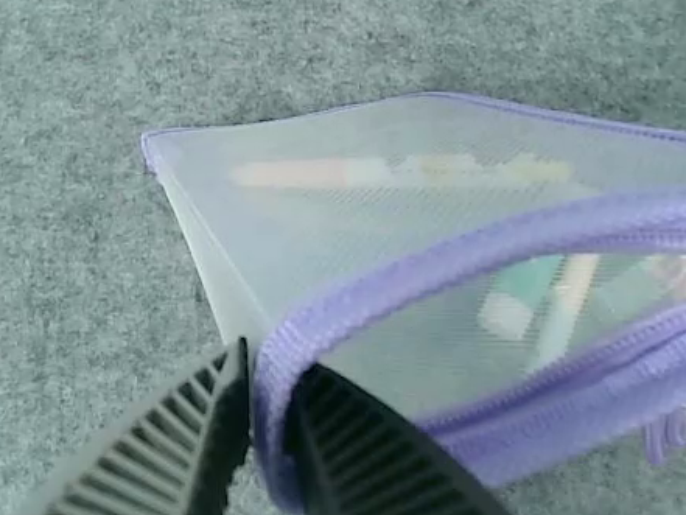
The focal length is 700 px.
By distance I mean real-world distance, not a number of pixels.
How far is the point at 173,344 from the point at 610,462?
183 mm

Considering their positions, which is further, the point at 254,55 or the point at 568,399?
the point at 254,55

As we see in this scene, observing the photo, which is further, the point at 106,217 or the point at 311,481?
the point at 106,217

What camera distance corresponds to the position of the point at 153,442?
9.9 cm

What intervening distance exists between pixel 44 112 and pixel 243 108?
87 millimetres

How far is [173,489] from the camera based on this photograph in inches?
3.56

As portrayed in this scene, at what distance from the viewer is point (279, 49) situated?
0.315 m

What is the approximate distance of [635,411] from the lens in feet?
0.488

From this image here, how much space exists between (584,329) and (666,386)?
0.138m

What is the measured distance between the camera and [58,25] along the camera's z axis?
0.309 m

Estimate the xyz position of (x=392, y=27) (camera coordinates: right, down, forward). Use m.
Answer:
(0.023, -0.105, 0.322)

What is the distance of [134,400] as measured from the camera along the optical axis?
279mm

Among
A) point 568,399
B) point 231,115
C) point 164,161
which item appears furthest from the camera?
point 231,115

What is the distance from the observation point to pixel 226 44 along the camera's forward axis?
0.314 meters

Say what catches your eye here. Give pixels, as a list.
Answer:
- pouch (475, 235)

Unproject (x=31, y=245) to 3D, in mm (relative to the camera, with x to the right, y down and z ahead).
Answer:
(-131, -5, 289)

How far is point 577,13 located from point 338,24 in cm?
11.0

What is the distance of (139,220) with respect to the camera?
295mm
